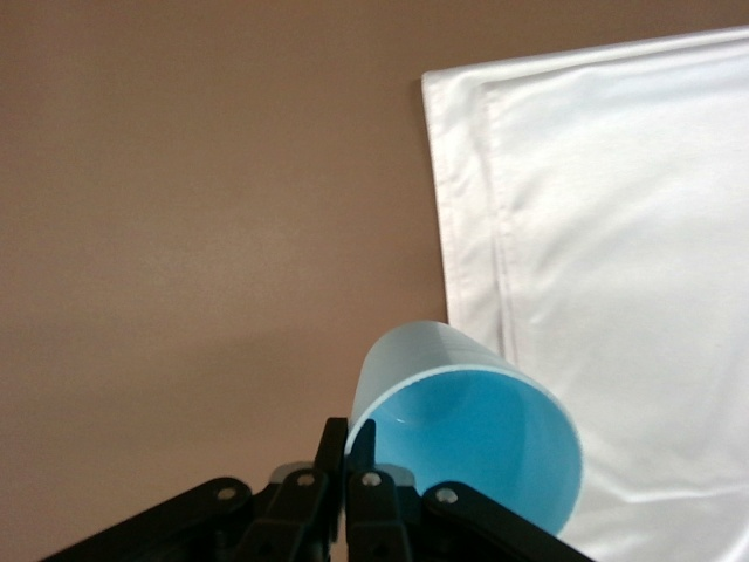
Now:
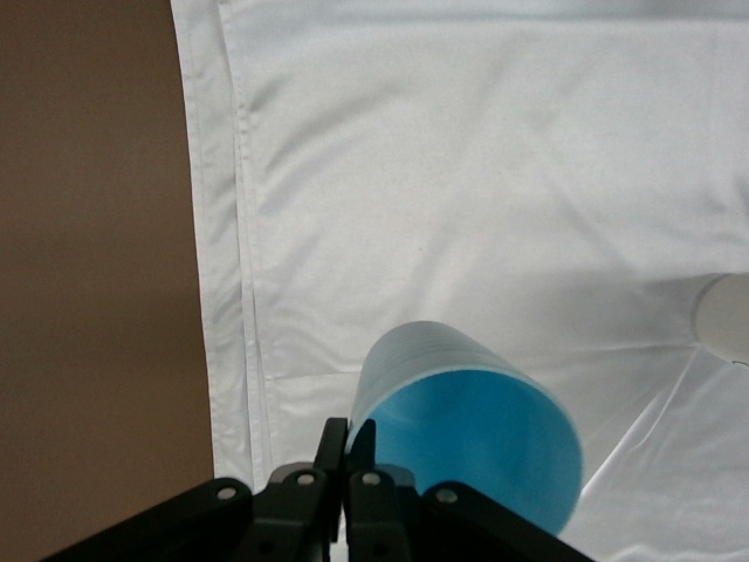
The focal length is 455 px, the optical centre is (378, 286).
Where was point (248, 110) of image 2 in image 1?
[510, 210]
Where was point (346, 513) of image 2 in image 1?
on the gripper
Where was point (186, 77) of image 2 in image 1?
[440, 183]
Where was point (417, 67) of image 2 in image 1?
[695, 142]
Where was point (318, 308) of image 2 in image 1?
[600, 426]
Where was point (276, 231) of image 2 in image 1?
[547, 341]
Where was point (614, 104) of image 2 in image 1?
out of view
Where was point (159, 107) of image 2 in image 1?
[409, 217]
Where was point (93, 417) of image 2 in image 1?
out of view
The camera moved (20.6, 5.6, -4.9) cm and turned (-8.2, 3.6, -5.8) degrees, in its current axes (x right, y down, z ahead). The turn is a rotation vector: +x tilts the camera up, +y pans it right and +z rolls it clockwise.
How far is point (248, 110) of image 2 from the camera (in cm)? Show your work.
In image 1: (510, 210)
Lens distortion: small
Corrected for the turn = (510, 210) rotated by (8.2, -3.6, 5.8) degrees = (494, 156)
Parallax in x = 494 - 248 = 246 px
Pixels from centre = 494 - 378 = 116 px
Depth = (focal length * move right - pixels from centre * move ahead) / parallax = (455 * 20.6 - 116 * (-4.9)) / 246 = (9373 - (-568.4)) / 246 = 9941.4 / 246 = 40.4 cm
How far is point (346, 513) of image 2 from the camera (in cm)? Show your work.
In image 1: it moves with the camera, so can't triangulate
Depth by eye: about 10.4 cm
